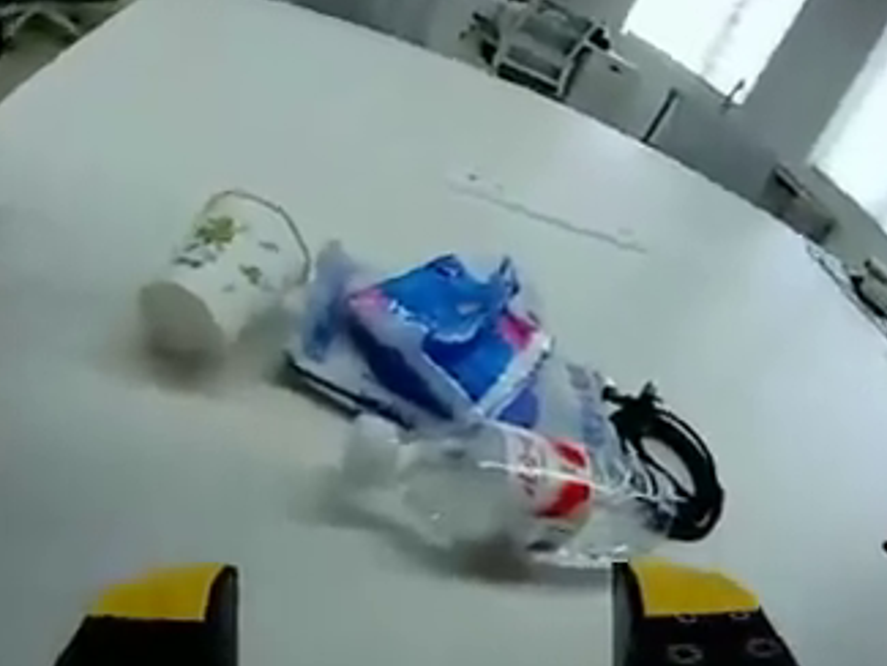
Input: the paper cup at (214, 274), width
[1] 0.027 m
[2] 0.014 m
[3] 0.104 m
[4] 0.053 m
Output: 4
Input: What distance is there between the bottle at (481, 481) and the paper cup at (214, 274)?
[1] 0.094 m
[2] 0.426 m
[3] 0.257 m
[4] 0.155 m
Output: 4
